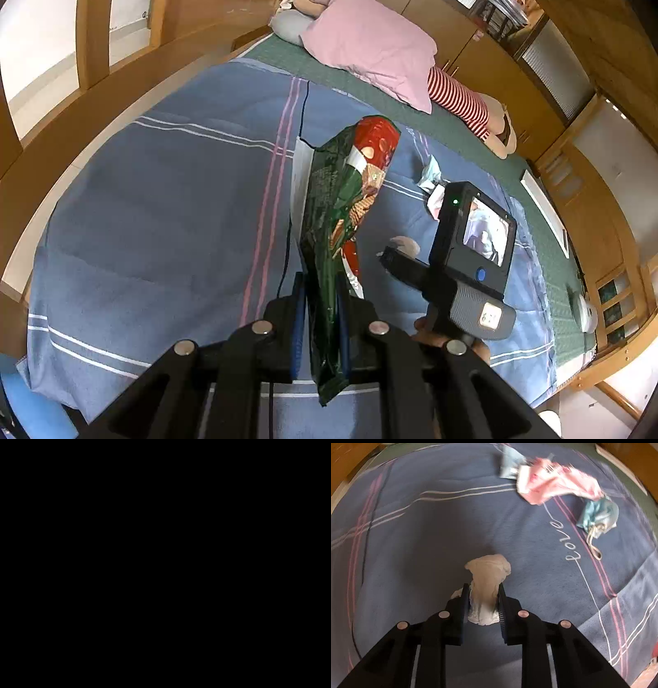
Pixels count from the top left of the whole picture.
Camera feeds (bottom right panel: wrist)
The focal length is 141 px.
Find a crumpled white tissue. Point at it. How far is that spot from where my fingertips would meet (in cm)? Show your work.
Where the fingertips would meet: pixel (485, 591), depth ≈ 12.9 cm
Crumpled white tissue: pixel (487, 578), depth ≈ 10.9 cm
Forward = object depth − fingertip depth = 10.9 − 12.9 = -2.0 cm
Right of the fingertips ≈ 0.1 cm
Down from the fingertips ≈ -1.7 cm
Distance = √(forward² + right² + down²) = √((-2.0)² + 0.1² + (-1.7)²) = 2.6 cm
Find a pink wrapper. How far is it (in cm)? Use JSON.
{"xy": [554, 482], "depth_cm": 16.0}
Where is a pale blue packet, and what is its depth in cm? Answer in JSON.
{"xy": [510, 464], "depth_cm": 19.3}
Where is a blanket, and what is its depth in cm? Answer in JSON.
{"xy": [418, 541], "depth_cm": 15.2}
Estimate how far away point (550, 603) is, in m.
0.12
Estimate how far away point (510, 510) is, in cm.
17.7
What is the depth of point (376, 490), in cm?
21.0
